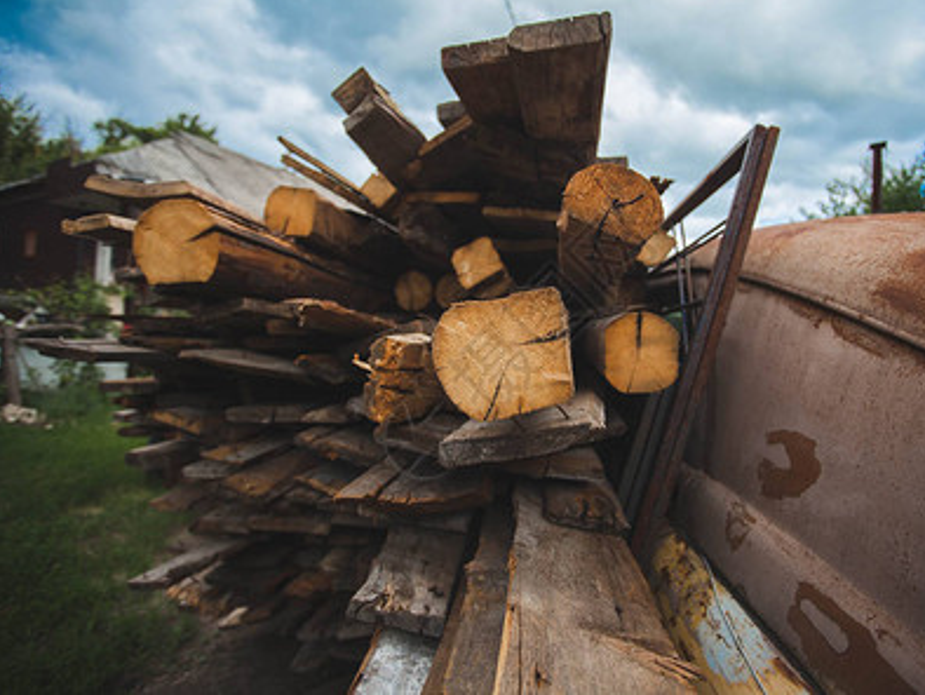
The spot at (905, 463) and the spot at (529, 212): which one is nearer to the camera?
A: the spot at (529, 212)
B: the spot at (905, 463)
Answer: B: the spot at (905, 463)
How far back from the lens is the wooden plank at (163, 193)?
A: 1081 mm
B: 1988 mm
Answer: A: 1081 mm
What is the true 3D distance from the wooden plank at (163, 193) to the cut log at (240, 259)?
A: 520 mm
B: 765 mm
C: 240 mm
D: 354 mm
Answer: C: 240 mm
